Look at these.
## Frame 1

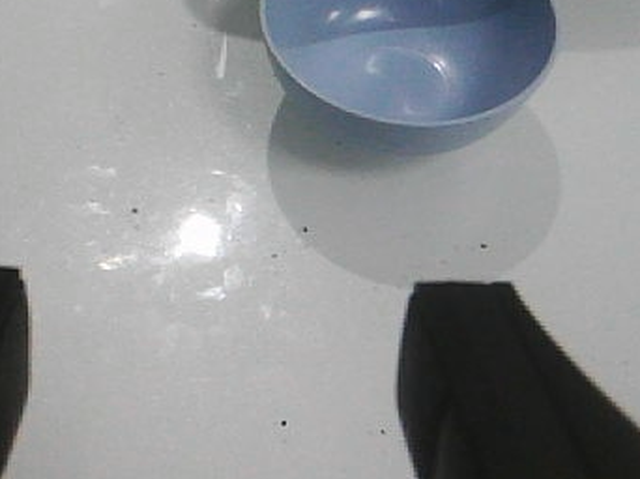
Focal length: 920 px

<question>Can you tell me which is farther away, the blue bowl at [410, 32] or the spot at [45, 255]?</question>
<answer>blue bowl at [410, 32]</answer>
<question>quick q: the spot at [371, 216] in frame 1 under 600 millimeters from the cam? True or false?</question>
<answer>True.</answer>
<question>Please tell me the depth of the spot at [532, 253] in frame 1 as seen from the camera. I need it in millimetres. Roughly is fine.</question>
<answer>419</answer>
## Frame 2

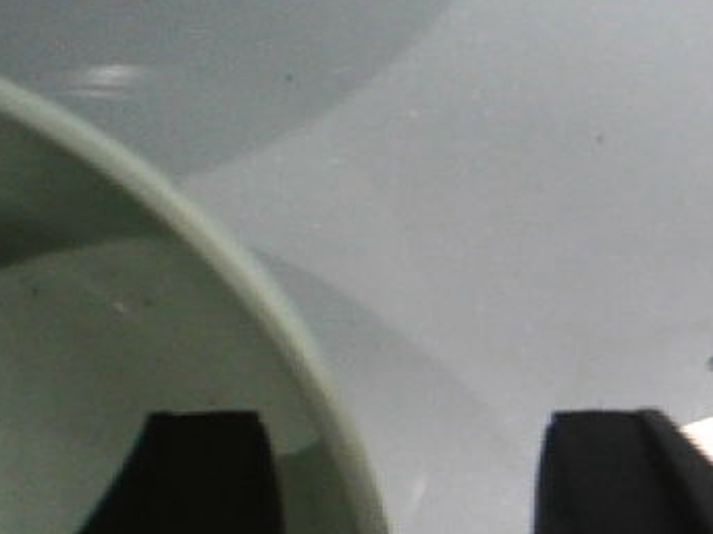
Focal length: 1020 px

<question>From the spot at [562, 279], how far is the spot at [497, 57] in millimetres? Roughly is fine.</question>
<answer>36</answer>
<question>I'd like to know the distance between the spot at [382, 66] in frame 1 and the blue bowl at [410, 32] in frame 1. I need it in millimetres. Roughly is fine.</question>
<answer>26</answer>
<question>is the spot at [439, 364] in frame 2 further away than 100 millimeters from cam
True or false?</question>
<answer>True.</answer>
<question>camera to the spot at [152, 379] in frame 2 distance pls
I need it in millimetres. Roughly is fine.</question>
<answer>162</answer>
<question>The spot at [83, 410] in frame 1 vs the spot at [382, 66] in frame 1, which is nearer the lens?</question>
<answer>spot at [83, 410] in frame 1</answer>
